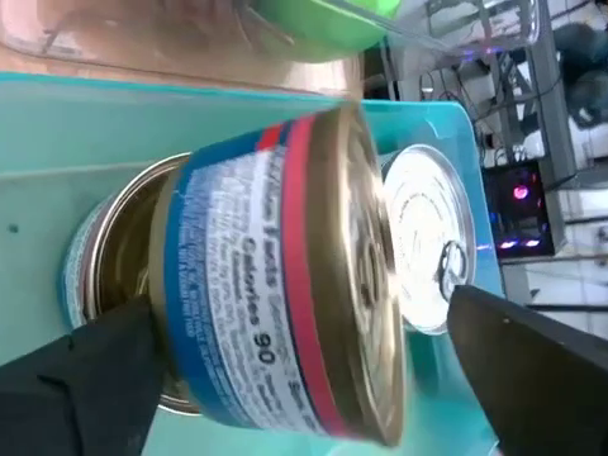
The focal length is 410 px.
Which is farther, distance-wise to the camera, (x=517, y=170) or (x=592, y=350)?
(x=517, y=170)

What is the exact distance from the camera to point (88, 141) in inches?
6.02

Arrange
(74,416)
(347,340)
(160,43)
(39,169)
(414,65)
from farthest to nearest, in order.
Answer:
1. (414,65)
2. (160,43)
3. (39,169)
4. (347,340)
5. (74,416)

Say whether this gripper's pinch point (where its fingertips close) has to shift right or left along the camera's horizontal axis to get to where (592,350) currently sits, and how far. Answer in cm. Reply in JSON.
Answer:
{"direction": "right", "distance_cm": 4.6}

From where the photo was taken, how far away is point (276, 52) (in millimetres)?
221

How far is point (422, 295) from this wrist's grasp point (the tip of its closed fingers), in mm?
98

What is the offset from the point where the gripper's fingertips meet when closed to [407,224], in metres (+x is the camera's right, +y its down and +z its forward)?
(0.044, -0.021, 0.078)

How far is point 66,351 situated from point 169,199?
0.136ft

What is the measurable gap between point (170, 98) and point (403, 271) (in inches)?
5.08

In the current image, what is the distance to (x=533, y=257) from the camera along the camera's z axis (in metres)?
1.891

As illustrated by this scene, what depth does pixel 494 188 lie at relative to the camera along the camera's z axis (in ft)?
6.606

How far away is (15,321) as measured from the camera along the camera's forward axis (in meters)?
0.129

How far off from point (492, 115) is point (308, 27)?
2.469 m

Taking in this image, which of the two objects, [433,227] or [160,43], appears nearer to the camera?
[160,43]

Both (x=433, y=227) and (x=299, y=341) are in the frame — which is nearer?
(x=299, y=341)

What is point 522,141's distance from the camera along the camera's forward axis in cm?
217.1

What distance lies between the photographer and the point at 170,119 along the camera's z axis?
18.0cm

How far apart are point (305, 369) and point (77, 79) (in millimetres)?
141

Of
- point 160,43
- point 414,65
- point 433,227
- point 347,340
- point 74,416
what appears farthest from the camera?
point 414,65

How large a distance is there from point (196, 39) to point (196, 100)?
3.1 cm

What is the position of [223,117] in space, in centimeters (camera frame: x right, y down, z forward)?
(-4.0, -5.5, 20.3)

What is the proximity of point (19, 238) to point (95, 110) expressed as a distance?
5.7 centimetres

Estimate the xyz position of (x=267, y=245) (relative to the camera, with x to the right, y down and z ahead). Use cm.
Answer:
(-0.7, 0.3, 8.2)

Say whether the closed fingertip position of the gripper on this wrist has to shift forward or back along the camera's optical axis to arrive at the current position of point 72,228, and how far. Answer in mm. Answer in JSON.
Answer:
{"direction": "forward", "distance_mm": 36}

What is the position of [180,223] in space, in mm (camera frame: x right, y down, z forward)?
(-28, -1, 90)

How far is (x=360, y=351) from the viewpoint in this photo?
0.083 meters

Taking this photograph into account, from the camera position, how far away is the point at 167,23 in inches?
7.30
